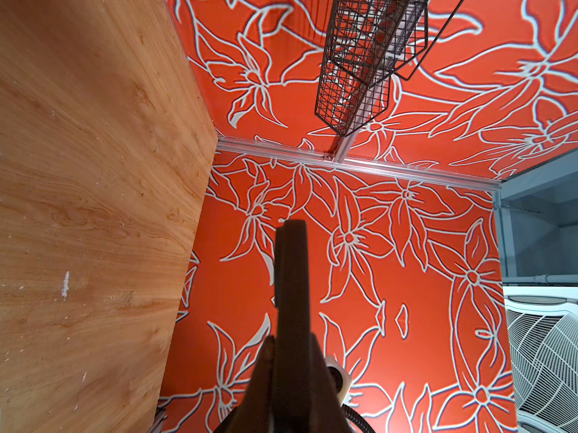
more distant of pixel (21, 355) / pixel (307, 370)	pixel (21, 355)
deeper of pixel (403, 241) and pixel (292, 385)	pixel (403, 241)
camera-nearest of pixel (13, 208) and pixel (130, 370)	pixel (13, 208)
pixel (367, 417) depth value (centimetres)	66.3
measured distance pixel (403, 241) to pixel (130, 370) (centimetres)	75.1
